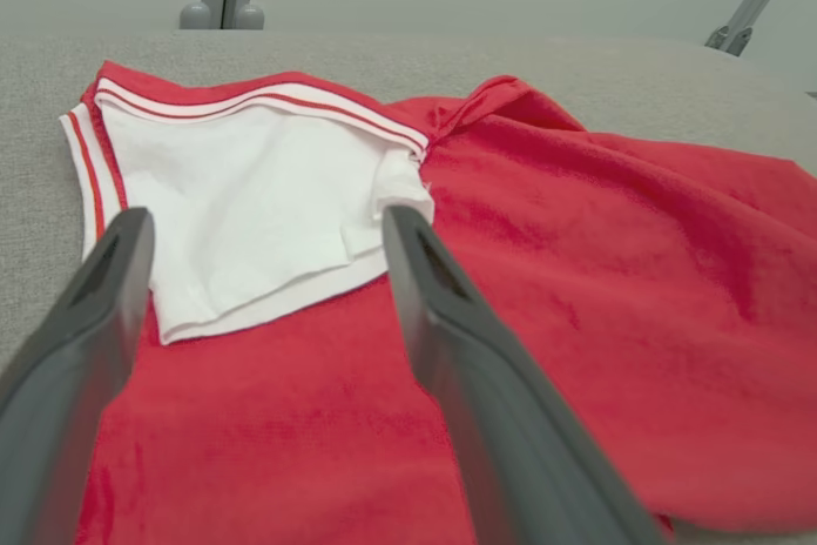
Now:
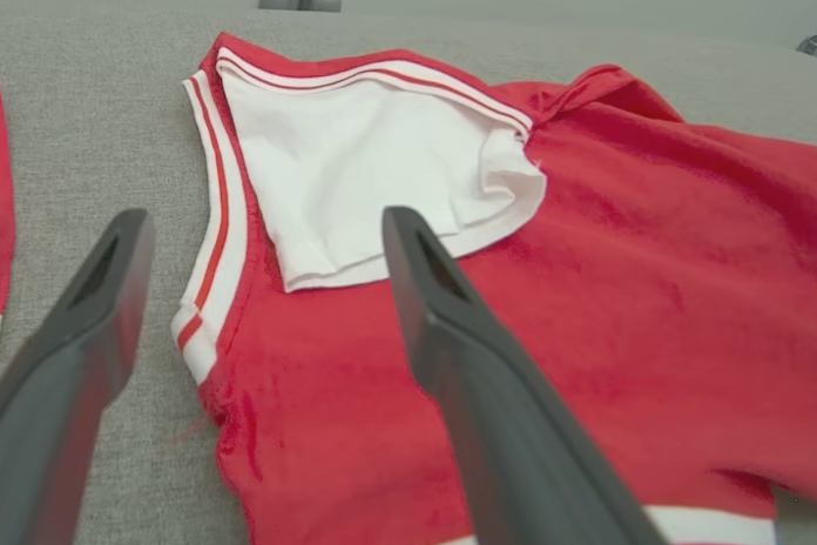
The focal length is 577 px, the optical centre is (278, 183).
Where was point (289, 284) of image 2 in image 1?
[165, 336]
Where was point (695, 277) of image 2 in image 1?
[591, 293]
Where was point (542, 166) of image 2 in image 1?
[434, 187]
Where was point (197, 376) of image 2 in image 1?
hidden
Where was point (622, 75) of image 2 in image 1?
[518, 86]
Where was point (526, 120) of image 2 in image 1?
[421, 138]
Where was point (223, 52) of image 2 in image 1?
[103, 83]
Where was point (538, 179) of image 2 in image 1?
[426, 203]
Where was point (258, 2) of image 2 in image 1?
[178, 19]
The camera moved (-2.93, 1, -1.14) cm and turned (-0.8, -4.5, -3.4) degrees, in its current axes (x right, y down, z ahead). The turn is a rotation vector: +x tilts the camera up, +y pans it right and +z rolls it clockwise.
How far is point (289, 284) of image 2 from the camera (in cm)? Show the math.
In image 1: (165, 336)
Lens distortion: small
With the camera's turn undone = (165, 336) rotated by (0.8, 4.5, 3.4) degrees = (203, 320)
Parallax in x = 203 − 289 = -86 px
Pixels from centre = 203 − 278 = -75 px
Depth = (focal length × move right − pixels from centre × move ahead) / parallax = (577 × (-2.93) − (-75) × (-1.14)) / (-86) = (-1690.61 − 85.5) / (-86) = -1776.11 / (-86) = 20.7 cm
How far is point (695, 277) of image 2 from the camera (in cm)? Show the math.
In image 1: (591, 293)
Lens distortion: too large to triangulate
Depth ≈ 22.1 cm
